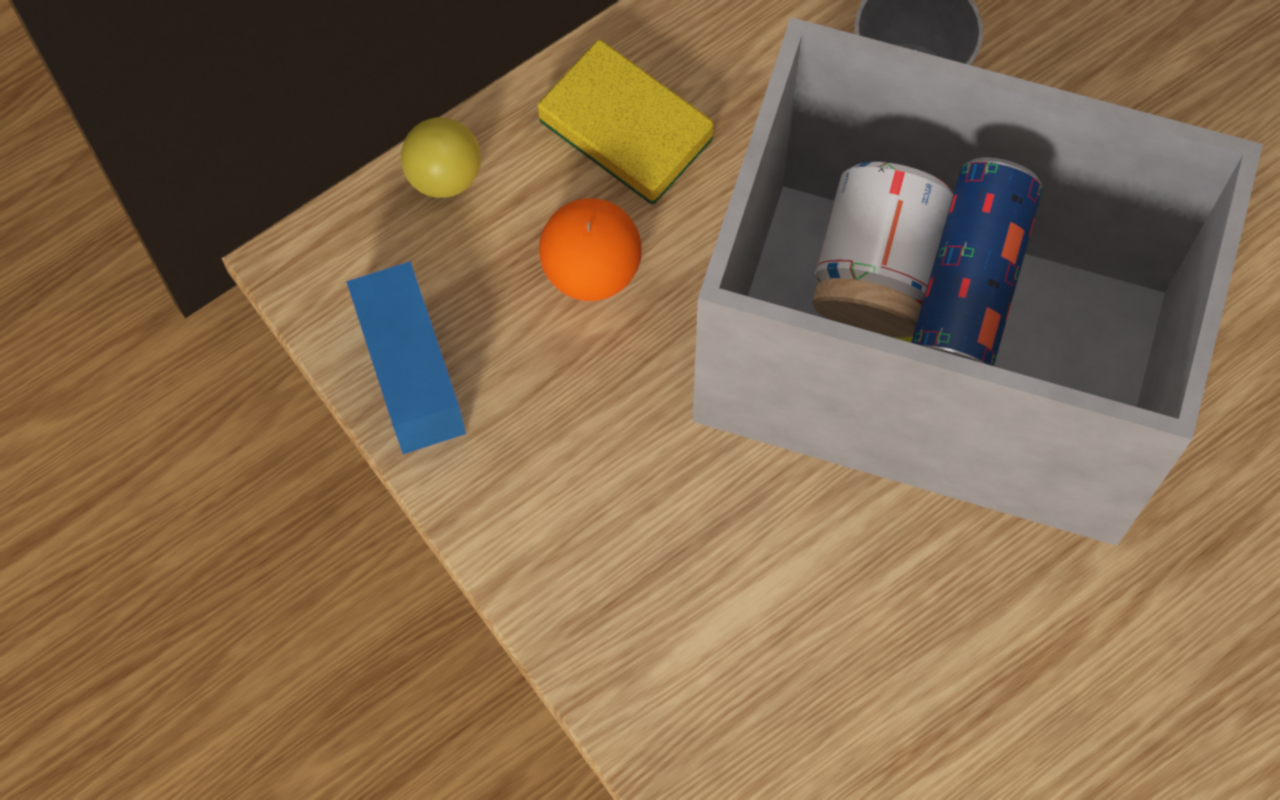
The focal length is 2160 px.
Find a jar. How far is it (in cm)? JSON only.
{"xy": [881, 247], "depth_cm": 134.6}
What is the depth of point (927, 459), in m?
1.42
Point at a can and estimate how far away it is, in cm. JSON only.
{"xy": [979, 260], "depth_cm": 132.5}
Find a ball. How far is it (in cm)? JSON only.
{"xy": [440, 157], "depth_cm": 150.5}
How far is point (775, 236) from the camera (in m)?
1.54
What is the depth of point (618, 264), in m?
1.48
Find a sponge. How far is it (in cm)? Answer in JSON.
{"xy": [625, 121], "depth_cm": 154.4}
